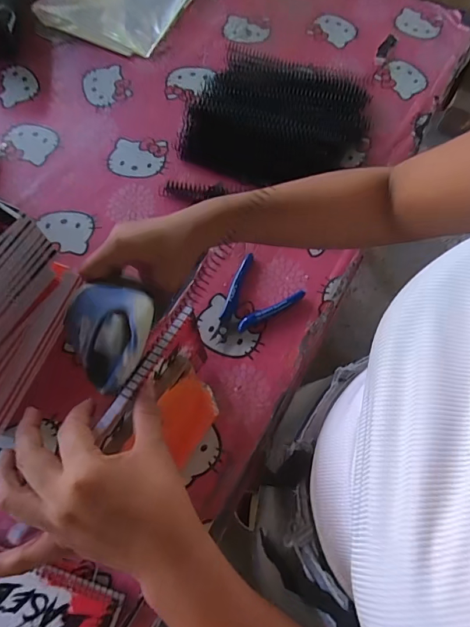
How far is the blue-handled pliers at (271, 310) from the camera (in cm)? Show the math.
Edges: (219, 339), (304, 291)
Physical span parallel to the image plane ≈ 11.8 cm
Span in the image = √((304 − 219)² + (339 − 291)²) = 98 px
Focal length ≈ 390 px
Distance from the camera = focal length × physical span ÷ span in the image = 390 × 11.8 ÷ 98 = 47.0 cm
